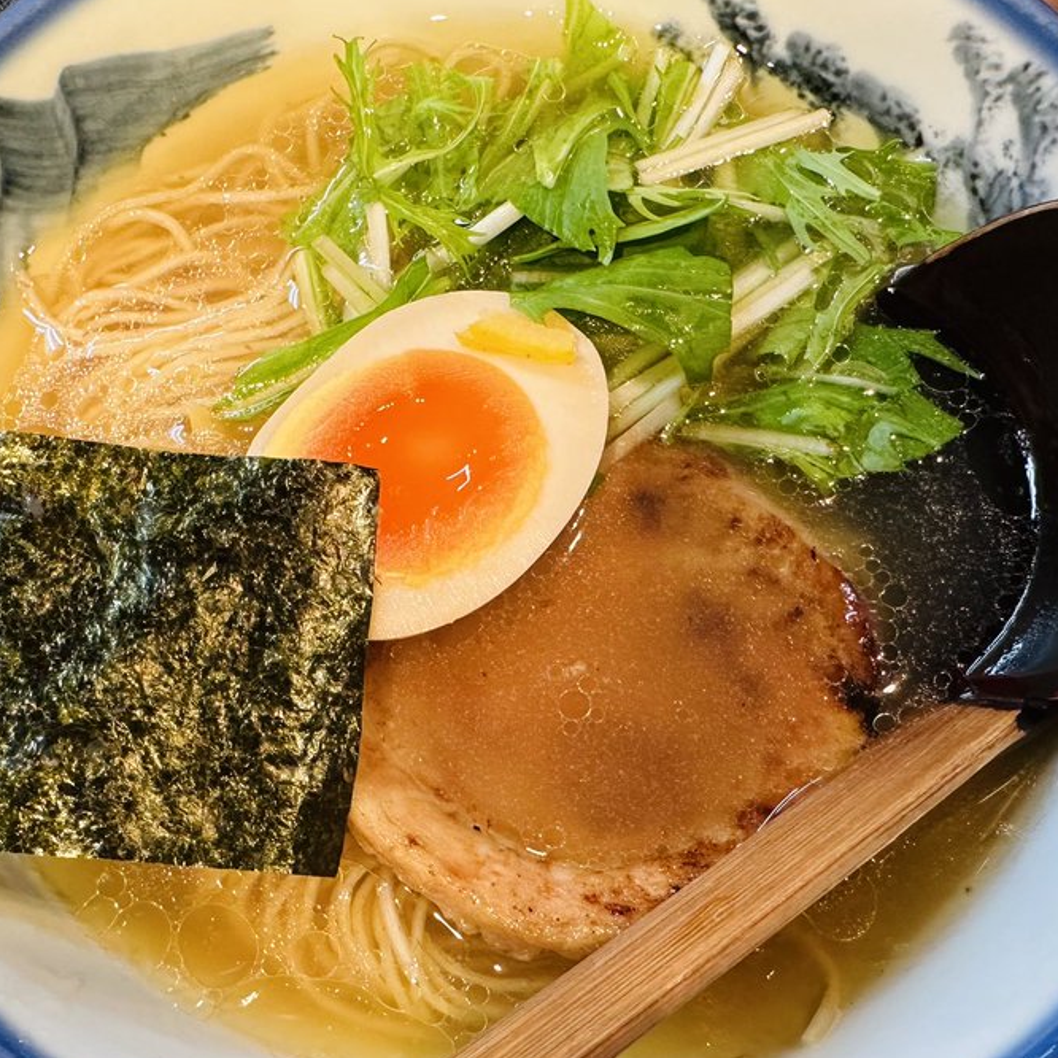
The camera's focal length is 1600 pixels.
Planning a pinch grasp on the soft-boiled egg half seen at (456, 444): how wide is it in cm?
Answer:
4.3 cm
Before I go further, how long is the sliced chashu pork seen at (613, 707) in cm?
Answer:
7.2 cm
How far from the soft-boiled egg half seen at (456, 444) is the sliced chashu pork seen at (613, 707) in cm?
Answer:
4.2 cm
